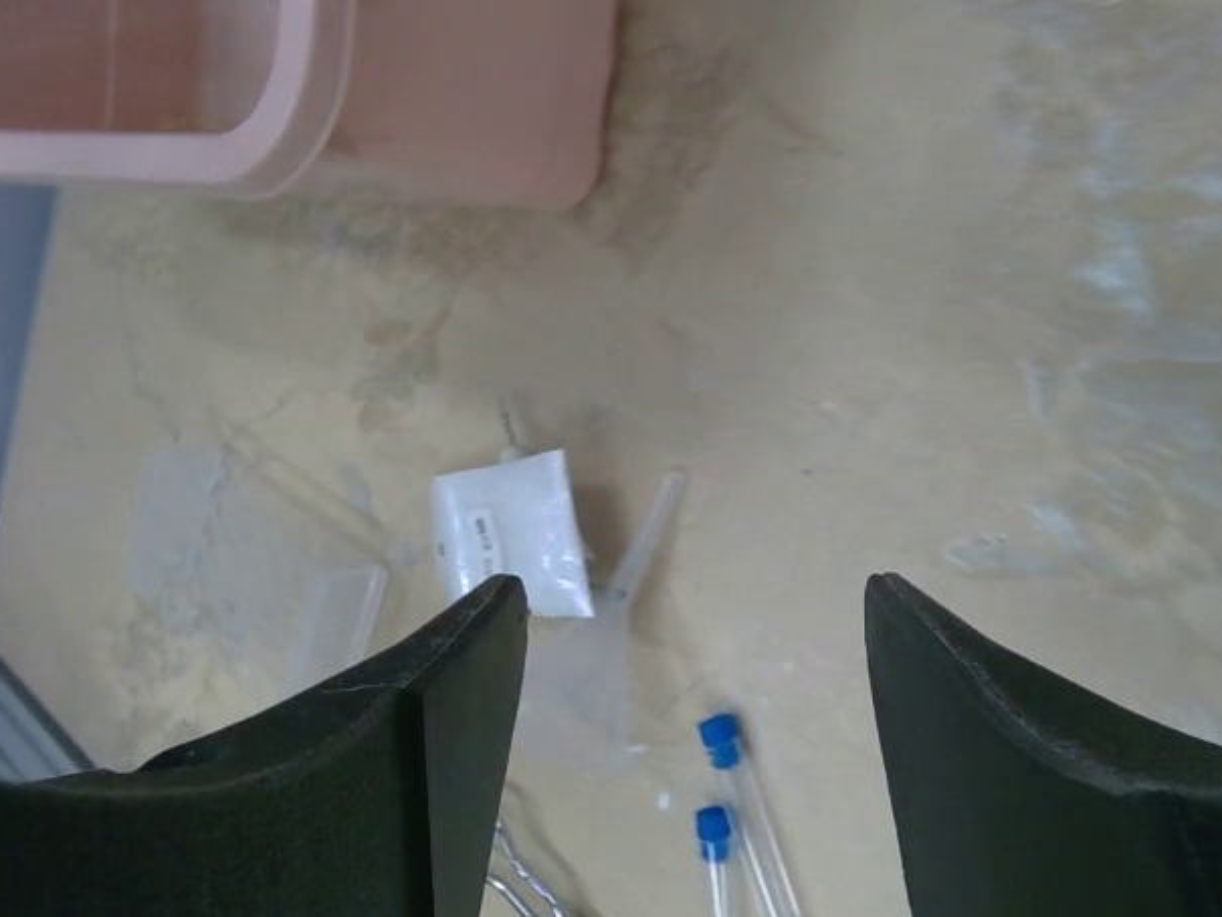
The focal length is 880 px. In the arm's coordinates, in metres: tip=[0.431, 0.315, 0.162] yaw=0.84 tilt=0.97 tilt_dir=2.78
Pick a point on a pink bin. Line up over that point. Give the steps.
Pink bin: pixel (427, 99)
Going straight down, the gripper lands at: (912, 538)
Offset right in the image ≈ -0.099 m
Offset up in the image ≈ 0.118 m
Image right, in the arm's axes = (cos(yaw), sin(yaw)) = (cos(0.84), sin(0.84)) = (0.667, 0.745)
Image up, in the arm's axes = (-sin(yaw), cos(yaw)) = (-0.745, 0.667)
Move = offset right × image right + offset up × image up = -0.099 × (0.667, 0.745) + 0.118 × (-0.745, 0.667) = (-0.154, 0.005) m
Goal = tip + move = (0.431, 0.315) + (-0.154, 0.005) = (0.277, 0.320) m
Length of the move = √((-0.154)² + 0.005²) = 0.154 m
Lined up already (within 0.02 m)? 0.154 ≥ 0.02, so no
